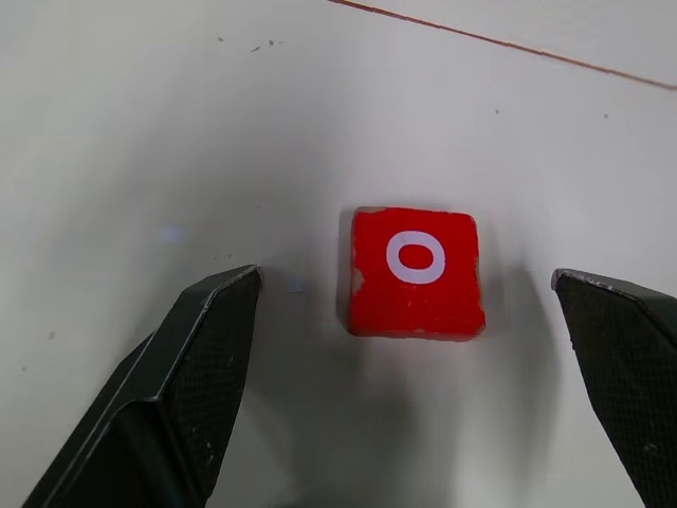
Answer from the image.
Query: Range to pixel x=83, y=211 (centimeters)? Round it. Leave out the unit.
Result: 10
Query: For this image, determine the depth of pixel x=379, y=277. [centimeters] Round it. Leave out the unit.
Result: 10
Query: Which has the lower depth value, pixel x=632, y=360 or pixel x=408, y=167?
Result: pixel x=632, y=360
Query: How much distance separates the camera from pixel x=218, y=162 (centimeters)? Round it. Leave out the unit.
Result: 11
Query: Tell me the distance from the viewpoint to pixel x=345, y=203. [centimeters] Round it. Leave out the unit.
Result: 11
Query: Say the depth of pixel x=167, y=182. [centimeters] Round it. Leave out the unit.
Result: 11
